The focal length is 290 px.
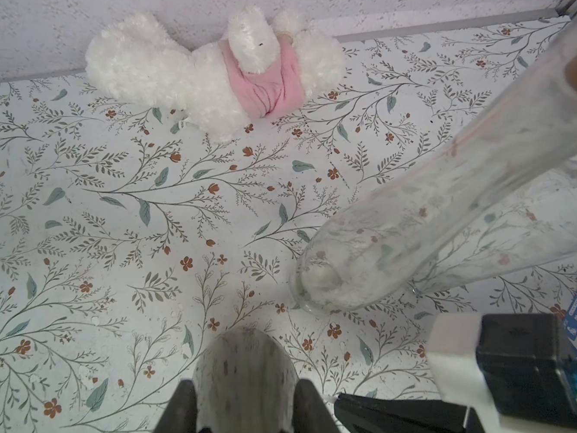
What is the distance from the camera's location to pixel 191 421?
0.074m

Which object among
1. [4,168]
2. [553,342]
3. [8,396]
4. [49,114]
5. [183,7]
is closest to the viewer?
[553,342]

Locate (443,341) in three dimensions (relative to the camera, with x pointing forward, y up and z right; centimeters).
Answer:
(13.9, -5.3, 6.8)

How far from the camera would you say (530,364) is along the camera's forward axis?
0.380ft

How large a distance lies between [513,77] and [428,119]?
17.2 cm

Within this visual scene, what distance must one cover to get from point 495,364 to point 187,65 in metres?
0.360

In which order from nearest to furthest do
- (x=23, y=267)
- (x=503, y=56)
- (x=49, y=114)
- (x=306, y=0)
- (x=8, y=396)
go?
(x=8, y=396)
(x=23, y=267)
(x=49, y=114)
(x=306, y=0)
(x=503, y=56)

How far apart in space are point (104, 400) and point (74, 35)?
0.489m

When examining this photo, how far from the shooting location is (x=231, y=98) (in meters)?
0.348

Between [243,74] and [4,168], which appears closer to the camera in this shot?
[243,74]

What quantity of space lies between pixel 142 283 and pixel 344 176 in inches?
11.75

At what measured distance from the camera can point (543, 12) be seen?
1.981ft

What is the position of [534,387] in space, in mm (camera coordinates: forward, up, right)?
(116, -58, 88)

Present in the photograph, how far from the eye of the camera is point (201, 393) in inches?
3.59

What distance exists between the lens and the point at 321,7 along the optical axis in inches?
20.28

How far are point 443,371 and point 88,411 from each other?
34.5 centimetres

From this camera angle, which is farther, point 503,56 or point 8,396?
point 503,56

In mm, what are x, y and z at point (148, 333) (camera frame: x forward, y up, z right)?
(315, -128, -164)

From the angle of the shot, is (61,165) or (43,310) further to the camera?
(61,165)

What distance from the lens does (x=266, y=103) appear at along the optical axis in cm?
36.3

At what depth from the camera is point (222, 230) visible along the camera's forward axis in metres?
0.371

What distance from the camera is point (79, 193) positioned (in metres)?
0.360

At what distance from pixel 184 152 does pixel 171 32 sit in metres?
0.211
